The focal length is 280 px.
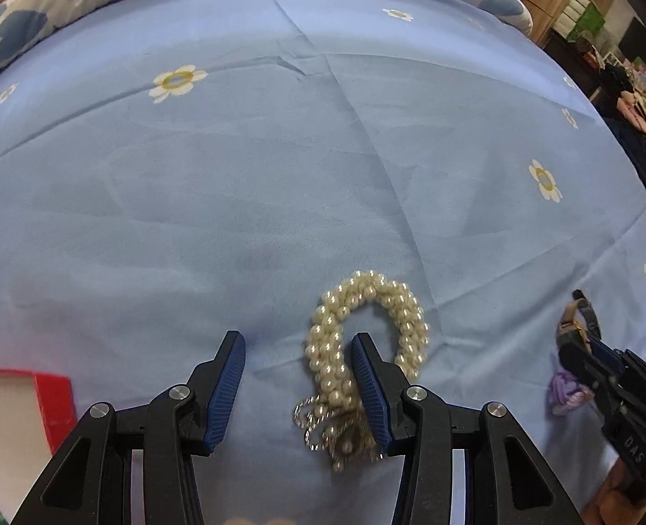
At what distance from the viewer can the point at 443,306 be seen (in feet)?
0.445

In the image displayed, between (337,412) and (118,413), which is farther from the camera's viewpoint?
(337,412)

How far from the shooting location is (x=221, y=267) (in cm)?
12.4

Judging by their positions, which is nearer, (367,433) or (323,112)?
(367,433)

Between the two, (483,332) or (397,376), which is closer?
(397,376)

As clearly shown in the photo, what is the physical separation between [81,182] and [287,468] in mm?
200

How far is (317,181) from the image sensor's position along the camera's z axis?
0.486ft

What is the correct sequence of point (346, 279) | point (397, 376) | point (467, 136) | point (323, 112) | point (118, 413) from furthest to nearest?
point (467, 136) → point (323, 112) → point (346, 279) → point (397, 376) → point (118, 413)

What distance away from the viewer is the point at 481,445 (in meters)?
0.060

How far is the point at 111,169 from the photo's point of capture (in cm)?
13.2

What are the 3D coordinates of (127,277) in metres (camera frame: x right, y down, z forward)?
(-0.095, 0.007, 0.114)

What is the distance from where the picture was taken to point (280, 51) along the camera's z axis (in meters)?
0.193

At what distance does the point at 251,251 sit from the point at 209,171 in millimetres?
54

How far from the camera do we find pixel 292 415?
107 millimetres

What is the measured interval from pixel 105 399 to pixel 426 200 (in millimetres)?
202

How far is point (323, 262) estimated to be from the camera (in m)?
0.133

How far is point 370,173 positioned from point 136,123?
0.161 m

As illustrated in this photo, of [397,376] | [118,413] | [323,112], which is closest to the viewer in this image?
[118,413]

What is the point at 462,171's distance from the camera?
173mm

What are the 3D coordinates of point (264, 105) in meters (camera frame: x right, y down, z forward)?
(-0.037, -0.104, 0.164)

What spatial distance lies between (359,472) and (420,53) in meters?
0.362

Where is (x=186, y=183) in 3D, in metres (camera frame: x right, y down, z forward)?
(-0.073, -0.044, 0.136)

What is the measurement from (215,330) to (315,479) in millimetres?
82
